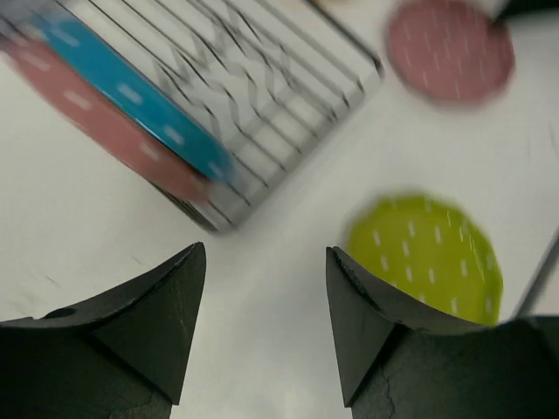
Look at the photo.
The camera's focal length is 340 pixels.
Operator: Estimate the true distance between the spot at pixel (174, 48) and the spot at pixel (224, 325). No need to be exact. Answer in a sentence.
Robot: That's roughly 368 mm.
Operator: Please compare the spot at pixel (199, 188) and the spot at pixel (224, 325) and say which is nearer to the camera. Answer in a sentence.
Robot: The spot at pixel (199, 188) is in front.
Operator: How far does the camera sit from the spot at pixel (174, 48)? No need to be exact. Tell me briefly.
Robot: Close to 463 mm.
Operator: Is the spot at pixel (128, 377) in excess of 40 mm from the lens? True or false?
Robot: true
